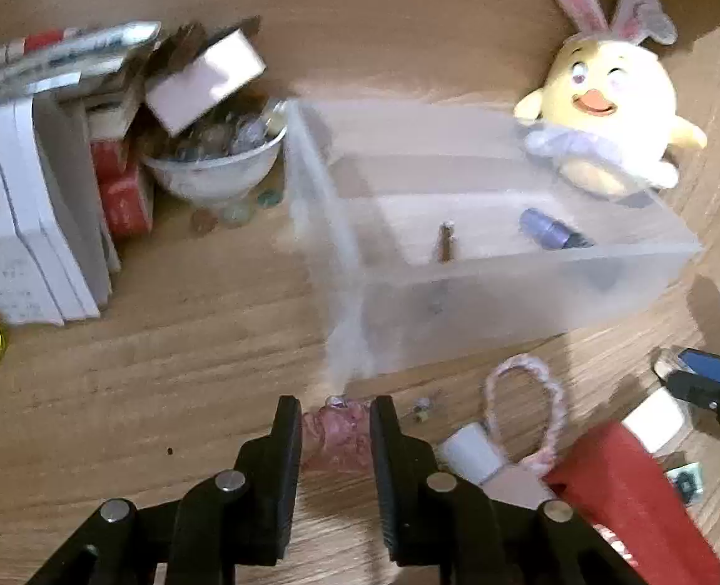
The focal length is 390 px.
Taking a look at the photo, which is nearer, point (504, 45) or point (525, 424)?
point (525, 424)

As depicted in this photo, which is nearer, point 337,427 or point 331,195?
point 337,427

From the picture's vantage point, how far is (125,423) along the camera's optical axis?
0.148m

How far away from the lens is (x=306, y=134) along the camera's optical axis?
0.185 metres

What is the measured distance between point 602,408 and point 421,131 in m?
0.217

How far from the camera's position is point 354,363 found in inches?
6.38

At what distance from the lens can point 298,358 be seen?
0.187m

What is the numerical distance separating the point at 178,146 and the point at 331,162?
105 millimetres

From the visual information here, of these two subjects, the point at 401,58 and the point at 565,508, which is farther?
the point at 401,58

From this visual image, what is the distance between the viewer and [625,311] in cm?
23.1

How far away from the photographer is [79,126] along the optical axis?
0.481 feet

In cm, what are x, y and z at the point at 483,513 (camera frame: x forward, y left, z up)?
(6.3, -2.5, -4.2)

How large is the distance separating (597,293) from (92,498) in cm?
27.4

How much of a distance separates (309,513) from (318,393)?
2.25 inches

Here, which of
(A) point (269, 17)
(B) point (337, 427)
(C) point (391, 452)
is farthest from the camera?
(A) point (269, 17)

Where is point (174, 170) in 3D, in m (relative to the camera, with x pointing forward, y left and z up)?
(0.206, 0.111, 0.076)

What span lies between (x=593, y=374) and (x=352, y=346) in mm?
156

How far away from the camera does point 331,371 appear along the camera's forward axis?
0.603 ft

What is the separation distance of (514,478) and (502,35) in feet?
1.305

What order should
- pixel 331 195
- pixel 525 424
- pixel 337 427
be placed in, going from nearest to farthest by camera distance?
pixel 337 427 < pixel 331 195 < pixel 525 424

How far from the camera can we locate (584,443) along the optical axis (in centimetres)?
15.4

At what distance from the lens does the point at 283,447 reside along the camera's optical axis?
0.086 metres

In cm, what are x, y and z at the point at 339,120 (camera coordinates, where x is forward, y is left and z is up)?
(23.5, 1.2, 11.3)
